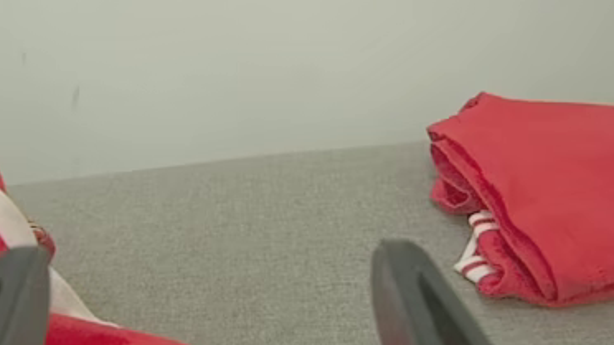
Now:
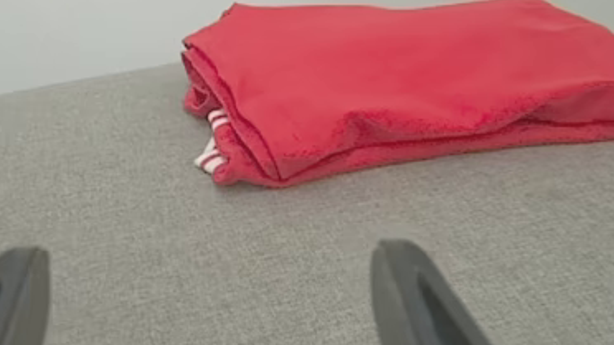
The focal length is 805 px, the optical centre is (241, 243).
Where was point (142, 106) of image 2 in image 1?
[386, 193]
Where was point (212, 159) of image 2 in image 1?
[475, 266]
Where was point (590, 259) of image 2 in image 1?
out of view
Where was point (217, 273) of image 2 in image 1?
out of view
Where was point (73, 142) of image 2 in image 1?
[319, 227]
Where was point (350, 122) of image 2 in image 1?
out of view
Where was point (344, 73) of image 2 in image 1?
out of view
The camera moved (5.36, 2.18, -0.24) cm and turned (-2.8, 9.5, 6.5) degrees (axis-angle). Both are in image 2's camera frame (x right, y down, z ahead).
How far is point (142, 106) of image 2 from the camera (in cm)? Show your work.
In image 1: (386, 193)
Lens distortion: small
Corrected for the turn = (386, 193) rotated by (2.8, -9.5, -6.5) degrees = (243, 146)
Parallax in x = 243 - 142 = 101 px
Pixels from centre = 243 - 241 = 2 px
Depth = (focal length * move right - pixels from centre * move ahead) / parallax = (805 * 5.36 - 2 * (-0.24)) / 101 = (4314.8 - (-0.48)) / 101 = 4315.28 / 101 = 42.7 cm
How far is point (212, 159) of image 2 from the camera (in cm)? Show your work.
In image 1: (475, 266)
Lens distortion: small
Corrected for the turn = (475, 266) rotated by (2.8, -9.5, -6.5) degrees = (335, 208)
Parallax in x = 335 - 212 = 123 px
Pixels from centre = 335 - 241 = 94 px
Depth = (focal length * move right - pixels from centre * move ahead) / parallax = (805 * 5.36 - 94 * (-0.24)) / 123 = (4314.8 - (-22.56)) / 123 = 4337.36 / 123 = 35.3 cm
